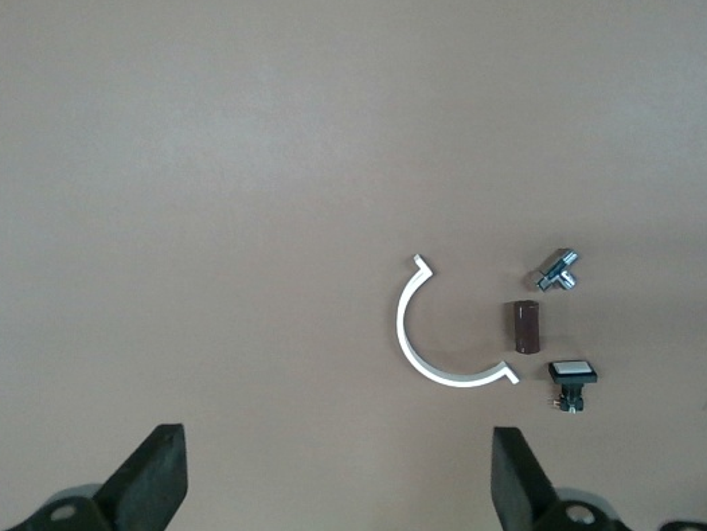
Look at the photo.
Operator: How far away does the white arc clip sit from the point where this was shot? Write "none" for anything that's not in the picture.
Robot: 64.7 cm.
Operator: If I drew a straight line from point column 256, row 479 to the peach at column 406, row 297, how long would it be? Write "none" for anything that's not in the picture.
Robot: none
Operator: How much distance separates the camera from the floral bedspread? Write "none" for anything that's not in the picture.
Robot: none
